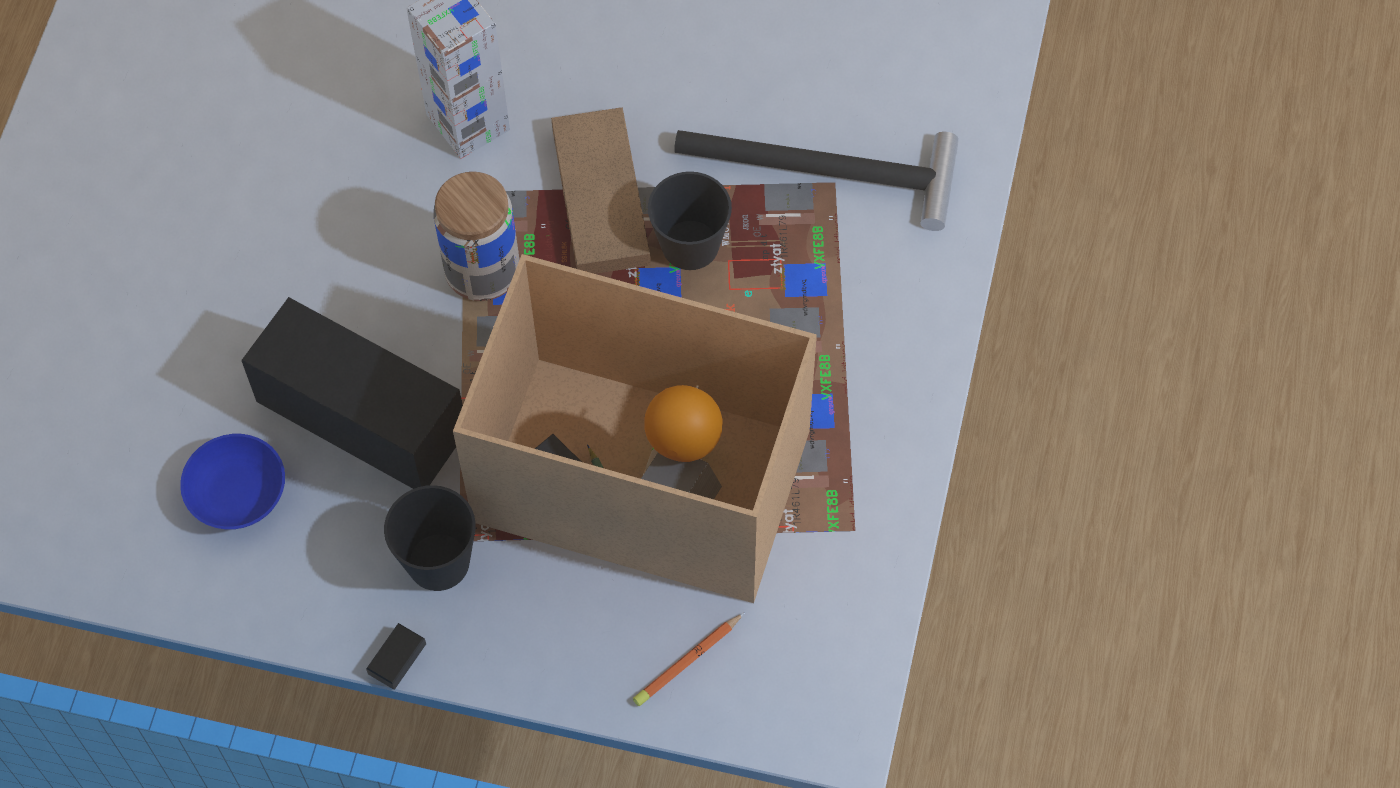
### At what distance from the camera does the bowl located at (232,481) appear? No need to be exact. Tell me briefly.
From where the picture was taken, the bowl located at (232,481) is about 2.7m away.

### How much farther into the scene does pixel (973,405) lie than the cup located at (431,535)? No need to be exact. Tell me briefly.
With the cup located at (431,535) set to zero depth, pixel (973,405) sits at 1.0m.

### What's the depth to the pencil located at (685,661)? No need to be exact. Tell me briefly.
The pencil located at (685,661) has a depth from the camera of 2.6m.

